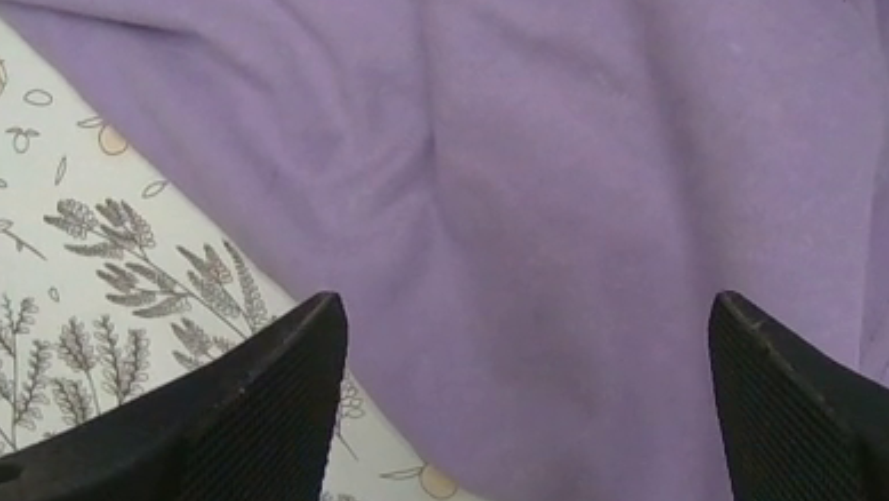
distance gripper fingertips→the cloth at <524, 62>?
8.5cm

